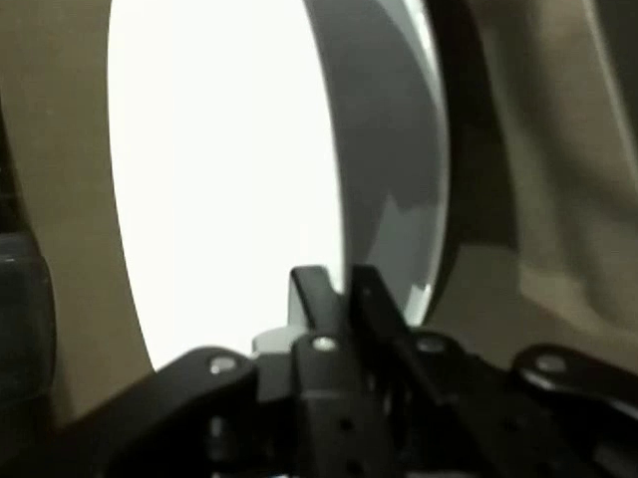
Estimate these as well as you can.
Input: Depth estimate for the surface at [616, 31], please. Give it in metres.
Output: around 0.163 m
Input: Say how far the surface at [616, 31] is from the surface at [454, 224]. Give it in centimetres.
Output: around 6.0 cm
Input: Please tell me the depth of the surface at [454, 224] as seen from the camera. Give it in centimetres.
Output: around 20.0 cm
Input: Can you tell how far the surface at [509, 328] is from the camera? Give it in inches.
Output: around 7.6 in
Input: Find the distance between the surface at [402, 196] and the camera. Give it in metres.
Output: around 0.183 m
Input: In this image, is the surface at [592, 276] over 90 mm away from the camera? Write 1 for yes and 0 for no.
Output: 1
